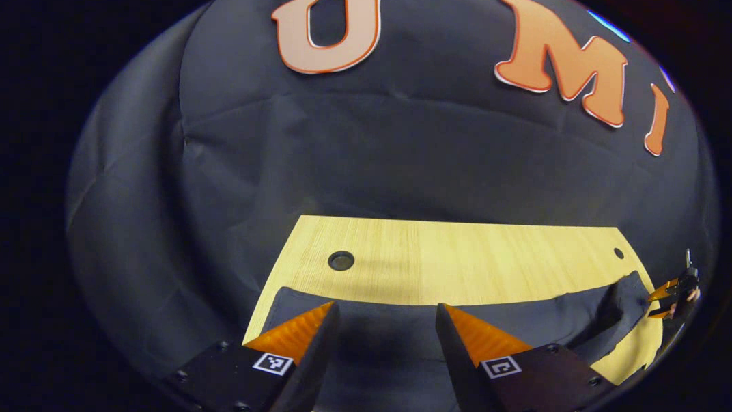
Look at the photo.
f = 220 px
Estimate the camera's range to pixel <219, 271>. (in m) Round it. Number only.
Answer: 0.61
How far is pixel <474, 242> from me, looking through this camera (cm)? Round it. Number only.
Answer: 46
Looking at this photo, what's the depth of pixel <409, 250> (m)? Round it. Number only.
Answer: 0.46
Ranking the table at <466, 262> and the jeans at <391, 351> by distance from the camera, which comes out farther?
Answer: table
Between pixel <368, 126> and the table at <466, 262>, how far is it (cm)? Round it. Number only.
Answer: 37
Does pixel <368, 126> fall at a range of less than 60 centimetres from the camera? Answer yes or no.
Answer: yes
